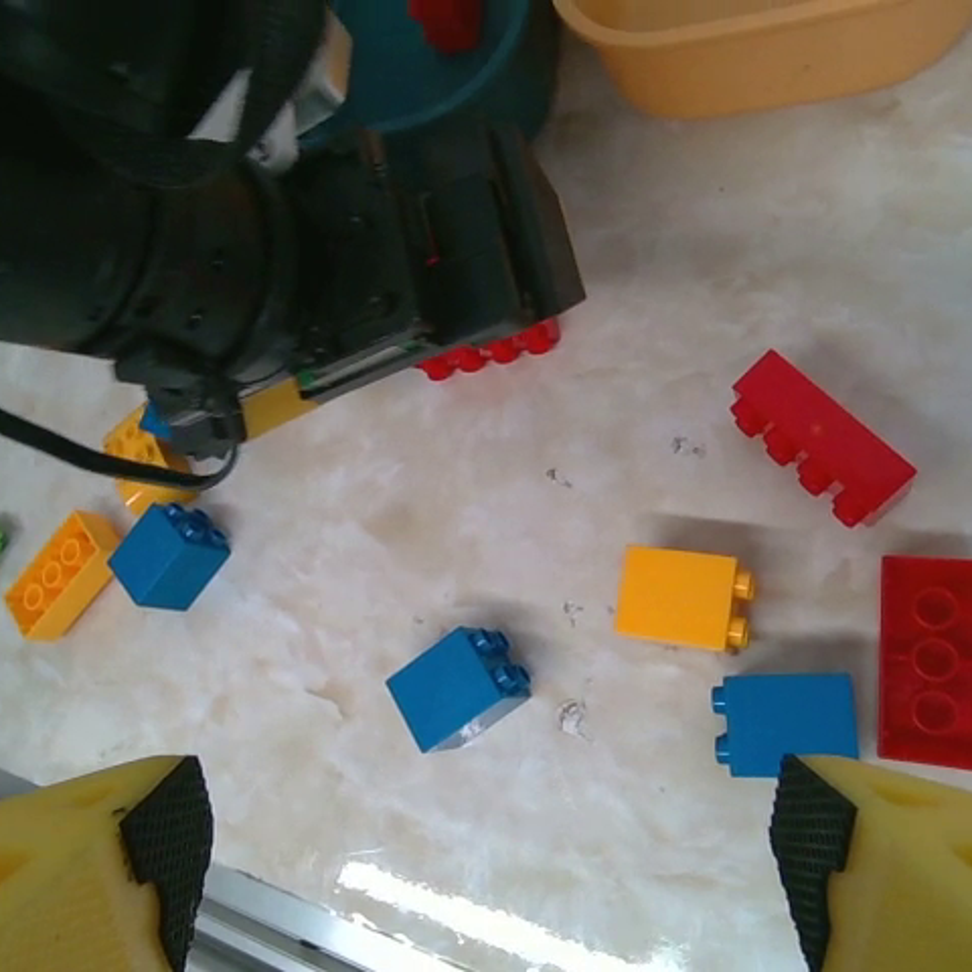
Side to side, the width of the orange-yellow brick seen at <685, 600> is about 3.2cm.
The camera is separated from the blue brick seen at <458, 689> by 29.5cm.
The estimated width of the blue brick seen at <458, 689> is 3.6cm.
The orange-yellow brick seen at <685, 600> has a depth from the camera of 26.9cm.
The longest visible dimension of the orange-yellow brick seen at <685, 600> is 4.5cm.
